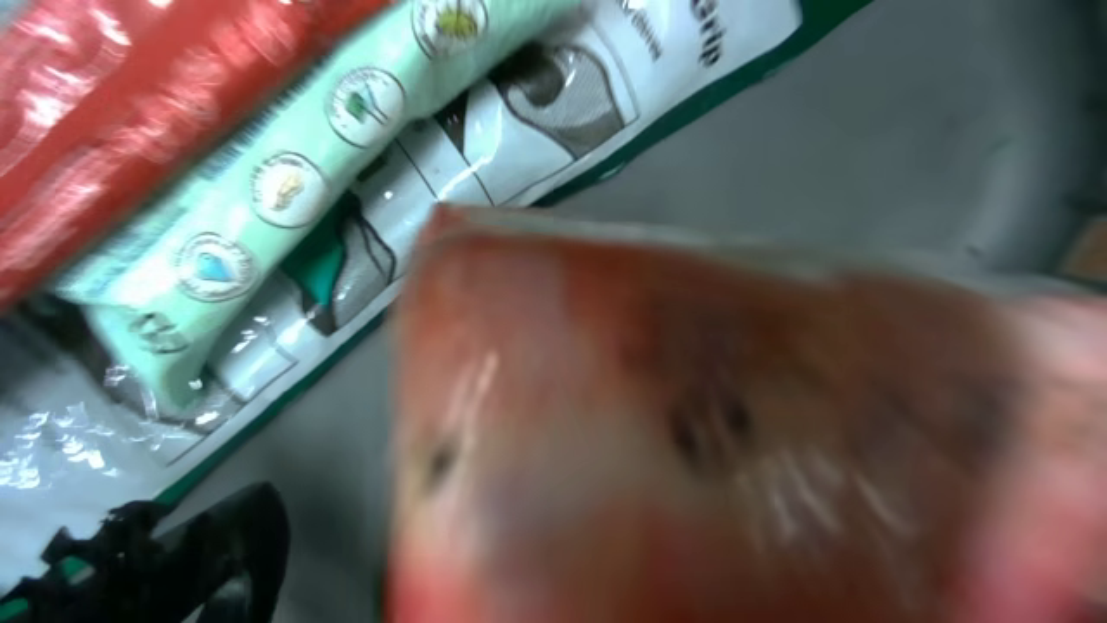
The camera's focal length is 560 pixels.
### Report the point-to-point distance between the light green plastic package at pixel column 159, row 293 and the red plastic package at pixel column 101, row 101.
3.1 centimetres

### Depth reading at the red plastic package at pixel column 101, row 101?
8.1 centimetres

